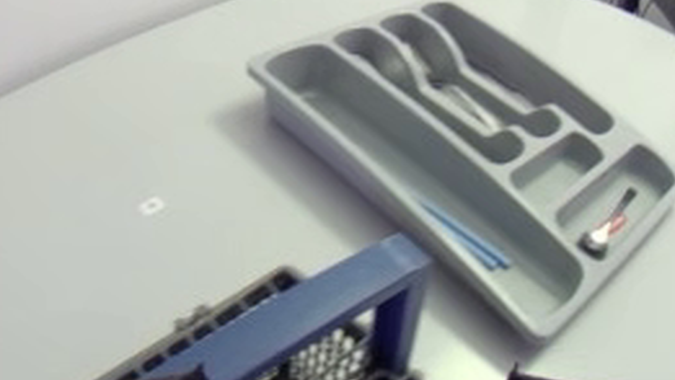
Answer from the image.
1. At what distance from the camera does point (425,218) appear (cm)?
It's 42.8 centimeters away.
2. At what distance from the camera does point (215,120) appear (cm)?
It's 56.4 centimeters away.
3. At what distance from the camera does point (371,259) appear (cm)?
It's 18.9 centimeters away.
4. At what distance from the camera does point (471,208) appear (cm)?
It's 49.2 centimeters away.
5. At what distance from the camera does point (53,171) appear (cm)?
It's 50.0 centimeters away.
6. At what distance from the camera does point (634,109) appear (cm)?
It's 65.5 centimeters away.
